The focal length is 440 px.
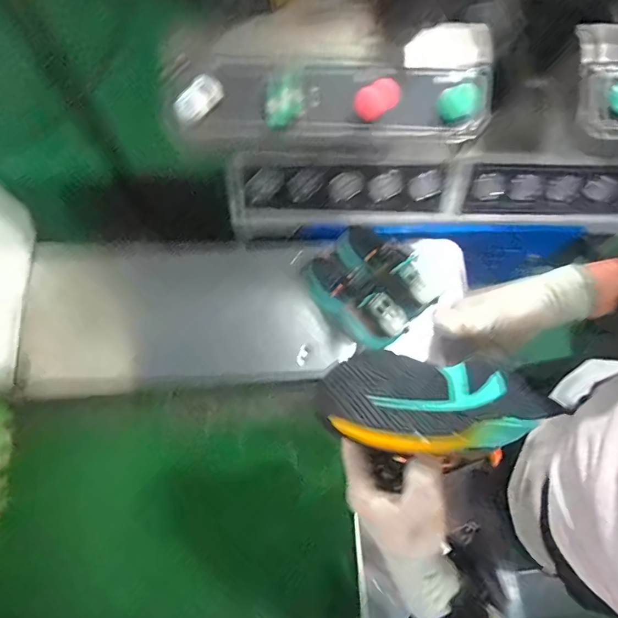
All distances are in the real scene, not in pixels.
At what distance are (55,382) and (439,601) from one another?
25.06 inches

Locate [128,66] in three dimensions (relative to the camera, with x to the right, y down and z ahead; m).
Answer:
(-0.362, -0.487, 0.877)

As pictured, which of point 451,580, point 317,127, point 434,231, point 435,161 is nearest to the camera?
point 451,580

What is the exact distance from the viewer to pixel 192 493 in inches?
29.13

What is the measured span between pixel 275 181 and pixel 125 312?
1.212ft

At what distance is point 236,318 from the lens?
85.0 centimetres

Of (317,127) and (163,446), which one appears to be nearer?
(317,127)

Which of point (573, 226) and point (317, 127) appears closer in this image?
point (317, 127)

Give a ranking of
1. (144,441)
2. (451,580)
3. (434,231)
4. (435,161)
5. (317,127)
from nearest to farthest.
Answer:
(451,580) → (317,127) → (144,441) → (435,161) → (434,231)

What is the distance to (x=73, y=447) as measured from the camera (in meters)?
0.71

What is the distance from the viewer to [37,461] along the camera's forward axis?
0.68m

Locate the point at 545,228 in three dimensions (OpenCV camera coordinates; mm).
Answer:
(511, -174, 947)

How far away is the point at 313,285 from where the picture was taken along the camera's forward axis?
752mm

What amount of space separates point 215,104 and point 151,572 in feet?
2.41

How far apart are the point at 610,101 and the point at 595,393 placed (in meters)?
0.39

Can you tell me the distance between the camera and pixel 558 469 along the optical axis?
460 mm

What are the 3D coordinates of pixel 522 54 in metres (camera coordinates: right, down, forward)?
(0.354, -0.423, 0.725)

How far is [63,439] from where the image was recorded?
705 millimetres

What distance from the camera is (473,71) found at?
58.0 centimetres

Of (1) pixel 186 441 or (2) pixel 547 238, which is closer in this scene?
(1) pixel 186 441

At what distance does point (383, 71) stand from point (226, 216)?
0.42 m

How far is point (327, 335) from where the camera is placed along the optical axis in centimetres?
75.9

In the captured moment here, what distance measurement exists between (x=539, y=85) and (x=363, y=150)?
318 millimetres
